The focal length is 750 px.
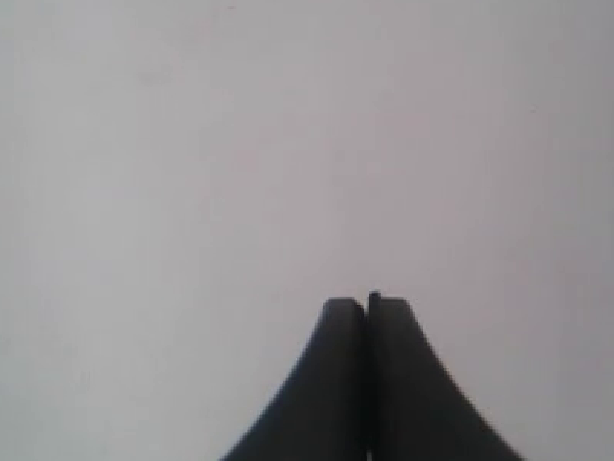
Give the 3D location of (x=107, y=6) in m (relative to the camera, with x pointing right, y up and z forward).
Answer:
(-0.064, 0.071, 0.240)

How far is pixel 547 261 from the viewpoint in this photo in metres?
0.25

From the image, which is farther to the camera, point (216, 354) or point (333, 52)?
point (216, 354)

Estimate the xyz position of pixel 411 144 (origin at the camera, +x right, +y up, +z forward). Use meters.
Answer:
(0.035, 0.028, 0.247)

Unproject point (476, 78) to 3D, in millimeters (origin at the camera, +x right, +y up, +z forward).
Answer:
(56, 49, 241)

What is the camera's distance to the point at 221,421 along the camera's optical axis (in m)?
0.27

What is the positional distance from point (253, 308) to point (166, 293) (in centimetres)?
3.0

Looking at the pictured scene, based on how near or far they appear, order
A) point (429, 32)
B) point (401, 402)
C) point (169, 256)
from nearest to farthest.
point (401, 402) < point (429, 32) < point (169, 256)

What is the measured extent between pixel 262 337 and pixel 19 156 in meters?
0.10

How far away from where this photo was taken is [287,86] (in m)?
0.24

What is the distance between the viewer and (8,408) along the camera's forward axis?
0.900 ft

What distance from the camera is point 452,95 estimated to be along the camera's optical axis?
24.2 centimetres

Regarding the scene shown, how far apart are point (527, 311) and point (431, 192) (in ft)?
0.17

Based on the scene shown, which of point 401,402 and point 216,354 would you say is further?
point 216,354

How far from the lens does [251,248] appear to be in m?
0.26

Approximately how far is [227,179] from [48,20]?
0.249 ft

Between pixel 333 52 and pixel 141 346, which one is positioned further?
pixel 141 346

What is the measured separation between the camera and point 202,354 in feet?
0.87

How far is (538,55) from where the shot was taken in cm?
23.8

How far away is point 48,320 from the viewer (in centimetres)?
26.6

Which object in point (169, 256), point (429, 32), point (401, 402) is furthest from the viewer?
point (169, 256)

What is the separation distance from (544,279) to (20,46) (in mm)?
188
